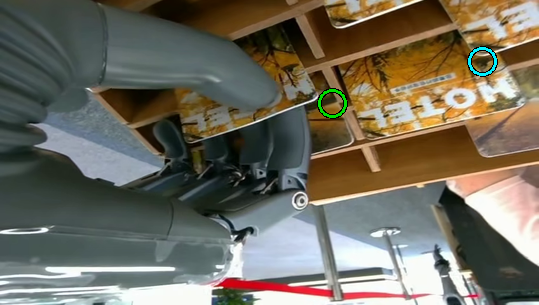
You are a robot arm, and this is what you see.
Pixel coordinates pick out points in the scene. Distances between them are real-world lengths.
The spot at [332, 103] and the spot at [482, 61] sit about five centimetres from each other.
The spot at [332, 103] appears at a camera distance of eleven centimetres.
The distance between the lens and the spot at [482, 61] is ten centimetres.
